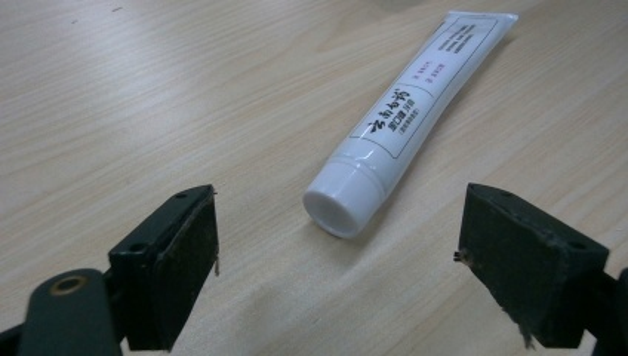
Prompt: The spot at column 39, row 51 farther than the spot at column 530, row 273 by? Tell me briefly.
Response: Just about 16.0 cm.

Prompt: Pick the nearer of the spot at column 270, row 17 and the tube @ column 403, row 119. Tell me briefly.
Response: That's the tube @ column 403, row 119.

Prompt: What's the straight distance from the tube @ column 403, row 119 over to the spot at column 39, row 51? Tell me briefly.
Response: roughly 25.6 cm

Prompt: Where along the depth axis is the spot at column 117, row 119, counting from the camera? Tell me briefly.
Response: Maybe 18.4 cm.

Prompt: From where the camera sits, does the spot at column 342, row 217 lie nearer than the spot at column 442, row 82? Reply YES or NO.
Response: YES

Prompt: Depth to the spot at column 415, row 328, please. Tell me briefly.
Response: Looks like 11.7 cm.

Prompt: What's the spatial distance between the spot at column 415, row 328 and the spot at column 117, row 119? Tell me briefly.
Response: 18.6 cm or so.

